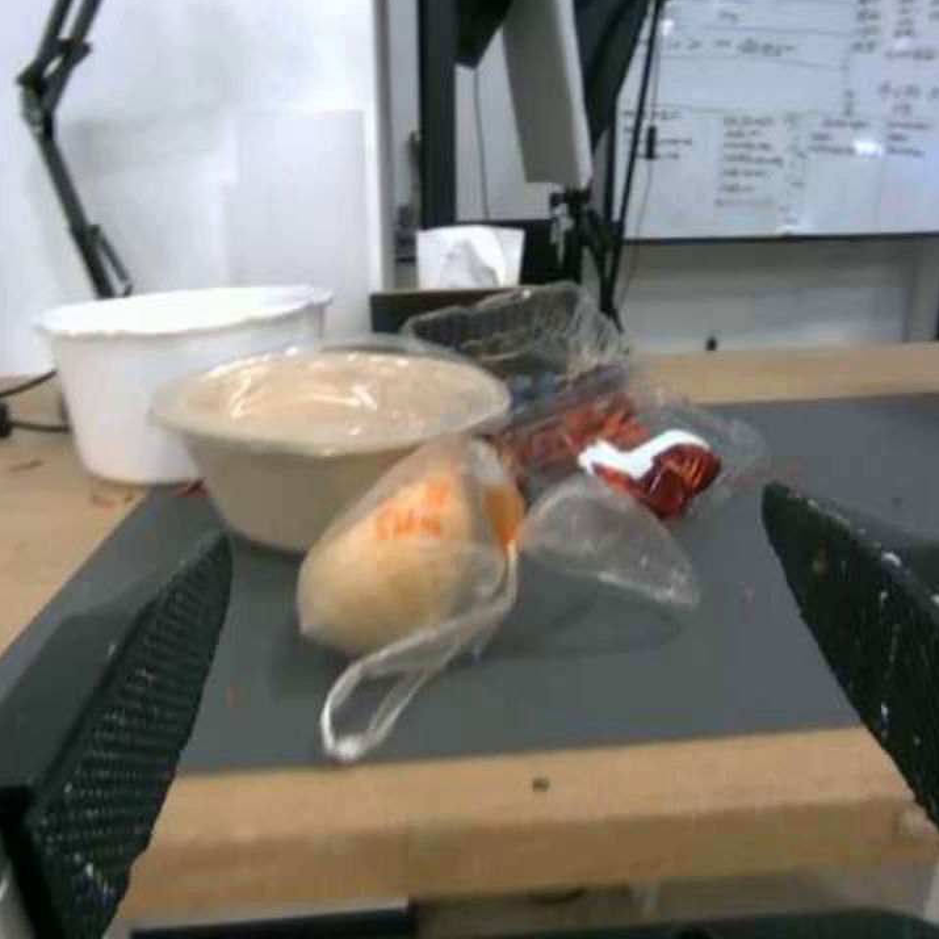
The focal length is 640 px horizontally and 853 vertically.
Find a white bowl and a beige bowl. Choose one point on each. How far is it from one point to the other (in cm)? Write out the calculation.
White bowl: at (118, 349), depth ~ 42.9 cm
Beige bowl: at (271, 470), depth ~ 32.8 cm
Offset across the image ~ 14.3 cm
Depth offset = 42.9 - 32.8 = 10.1 cm
Distance = sqrt(offset across the image**2 + depth offset**2) = sqrt(14.3**2 + 10.1**2) = 17.5 cm
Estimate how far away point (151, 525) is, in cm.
41.4
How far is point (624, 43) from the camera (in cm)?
131.7
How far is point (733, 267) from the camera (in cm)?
282.2
